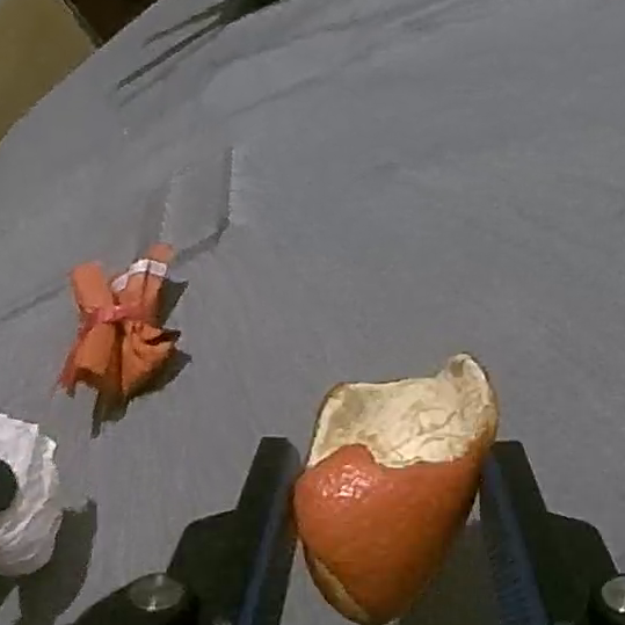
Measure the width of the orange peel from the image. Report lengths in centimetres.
2.9 centimetres.
